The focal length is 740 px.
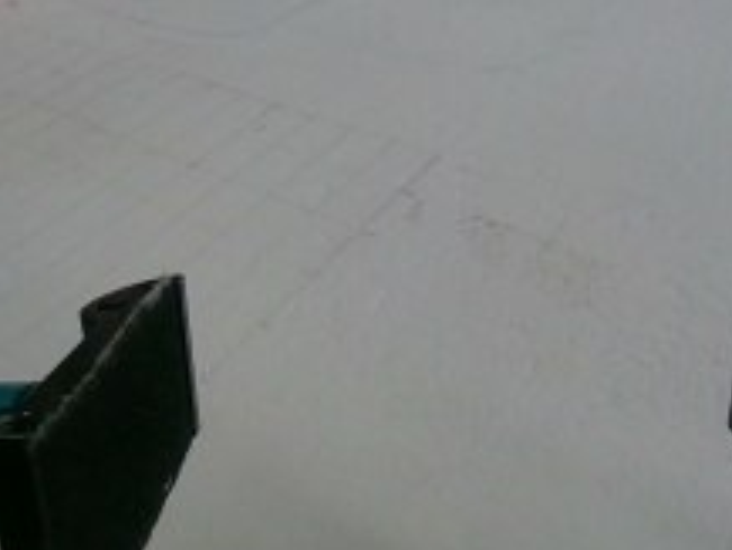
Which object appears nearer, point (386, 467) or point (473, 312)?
point (386, 467)

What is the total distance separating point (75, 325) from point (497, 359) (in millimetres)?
122

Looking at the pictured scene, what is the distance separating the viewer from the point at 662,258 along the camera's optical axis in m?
0.213

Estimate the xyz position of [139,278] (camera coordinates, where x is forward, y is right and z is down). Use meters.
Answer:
(0.230, -0.070, 0.001)

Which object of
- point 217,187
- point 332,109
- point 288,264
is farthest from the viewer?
point 332,109

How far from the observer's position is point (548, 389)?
0.183m

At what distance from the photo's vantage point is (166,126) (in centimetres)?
29.6

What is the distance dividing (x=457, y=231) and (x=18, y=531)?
0.179 metres

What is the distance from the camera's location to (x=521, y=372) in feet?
0.615

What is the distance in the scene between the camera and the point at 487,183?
247 mm

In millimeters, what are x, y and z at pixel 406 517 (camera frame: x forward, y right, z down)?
(161, 9, 54)

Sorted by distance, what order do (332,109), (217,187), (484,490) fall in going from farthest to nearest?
1. (332,109)
2. (217,187)
3. (484,490)

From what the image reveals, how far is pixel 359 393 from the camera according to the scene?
188 mm

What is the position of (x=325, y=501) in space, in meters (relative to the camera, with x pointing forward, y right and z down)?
(0.166, -0.009, 0.052)

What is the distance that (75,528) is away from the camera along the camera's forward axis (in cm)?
7.1

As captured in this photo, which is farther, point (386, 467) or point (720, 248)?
point (720, 248)

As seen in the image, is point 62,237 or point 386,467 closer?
point 386,467

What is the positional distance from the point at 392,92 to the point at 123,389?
0.771ft

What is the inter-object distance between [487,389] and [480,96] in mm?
146

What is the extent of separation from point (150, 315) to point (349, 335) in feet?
0.373

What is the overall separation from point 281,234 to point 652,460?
5.15 inches

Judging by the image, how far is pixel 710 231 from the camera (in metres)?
0.219

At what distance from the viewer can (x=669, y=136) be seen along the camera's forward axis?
257mm
